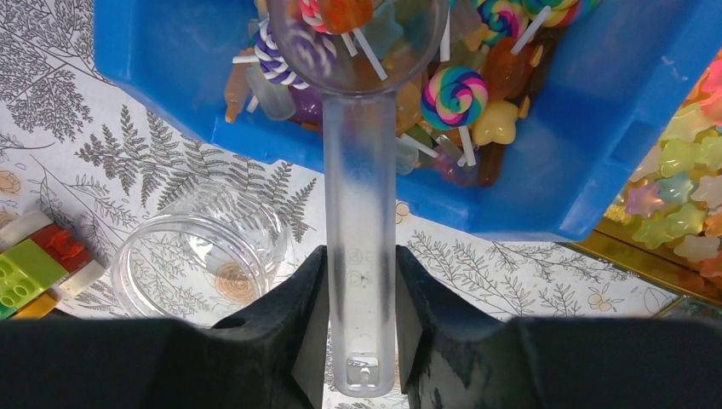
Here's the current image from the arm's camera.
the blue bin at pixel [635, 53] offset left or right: 0.08 metres to the right
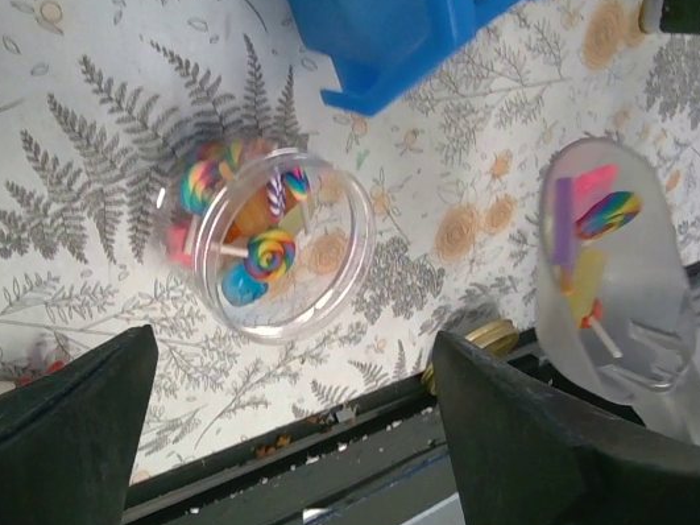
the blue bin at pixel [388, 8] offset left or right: 0.03 metres to the right
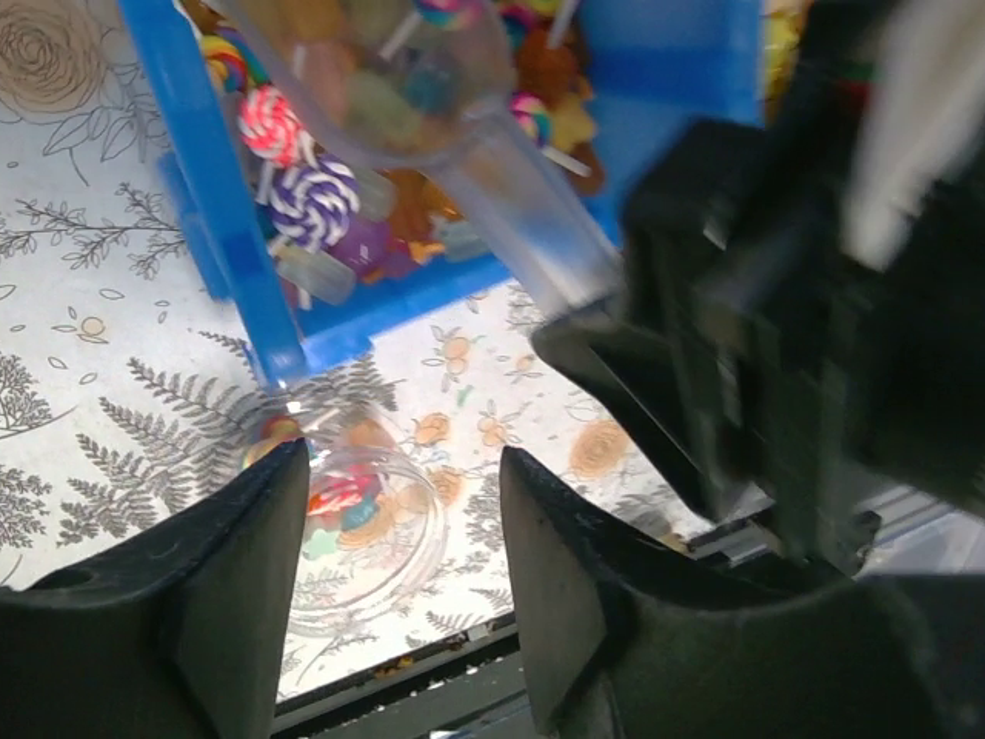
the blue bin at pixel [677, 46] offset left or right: 0.08 metres to the right
